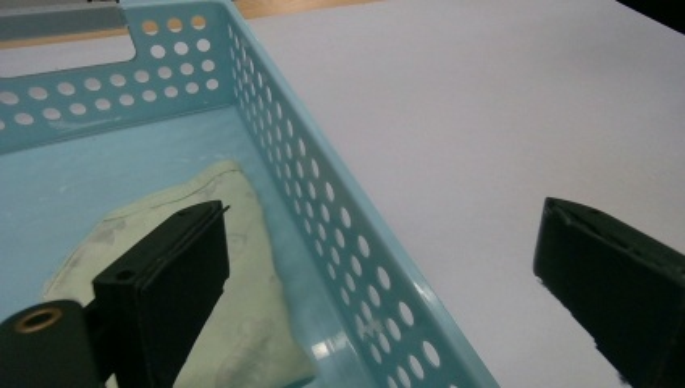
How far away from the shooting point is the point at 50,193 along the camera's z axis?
0.217m

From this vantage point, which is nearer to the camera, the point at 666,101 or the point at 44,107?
the point at 44,107

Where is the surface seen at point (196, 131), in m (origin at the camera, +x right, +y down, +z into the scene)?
(-0.111, -0.047, 0.264)

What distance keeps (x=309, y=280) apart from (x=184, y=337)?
0.427ft

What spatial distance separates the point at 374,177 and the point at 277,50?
182 mm

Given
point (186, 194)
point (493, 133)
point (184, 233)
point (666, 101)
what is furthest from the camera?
point (666, 101)

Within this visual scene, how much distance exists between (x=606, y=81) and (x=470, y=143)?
0.213 metres

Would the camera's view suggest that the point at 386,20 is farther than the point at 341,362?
Yes

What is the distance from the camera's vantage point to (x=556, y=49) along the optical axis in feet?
1.345

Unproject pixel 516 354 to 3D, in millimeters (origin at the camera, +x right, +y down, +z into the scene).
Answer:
(93, 86, 187)

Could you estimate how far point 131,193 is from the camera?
22.5cm

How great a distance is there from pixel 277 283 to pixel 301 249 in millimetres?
36

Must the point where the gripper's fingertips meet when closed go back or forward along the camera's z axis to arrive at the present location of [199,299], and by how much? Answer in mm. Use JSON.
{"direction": "back", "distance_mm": 36}

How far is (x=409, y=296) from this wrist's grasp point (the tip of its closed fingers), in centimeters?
3.1

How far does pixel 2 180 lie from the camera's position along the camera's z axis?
0.219 m

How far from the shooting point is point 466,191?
0.257 metres

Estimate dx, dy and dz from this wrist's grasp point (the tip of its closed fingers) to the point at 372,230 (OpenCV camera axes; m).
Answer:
(0.001, 0.006, 0.018)

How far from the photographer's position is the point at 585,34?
0.442m

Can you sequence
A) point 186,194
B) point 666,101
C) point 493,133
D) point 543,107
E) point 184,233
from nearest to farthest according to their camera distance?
1. point 184,233
2. point 186,194
3. point 493,133
4. point 543,107
5. point 666,101

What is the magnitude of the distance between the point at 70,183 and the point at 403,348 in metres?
0.227

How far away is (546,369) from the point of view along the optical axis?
18.4 cm

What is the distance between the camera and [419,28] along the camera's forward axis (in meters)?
0.410

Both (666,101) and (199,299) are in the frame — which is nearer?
(199,299)

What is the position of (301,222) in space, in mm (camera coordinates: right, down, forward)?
(-25, 17, 208)

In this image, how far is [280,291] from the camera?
0.177m

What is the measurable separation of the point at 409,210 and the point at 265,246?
102 mm

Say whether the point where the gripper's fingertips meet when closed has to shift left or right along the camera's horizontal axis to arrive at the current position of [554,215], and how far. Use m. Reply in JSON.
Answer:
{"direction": "right", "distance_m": 0.040}
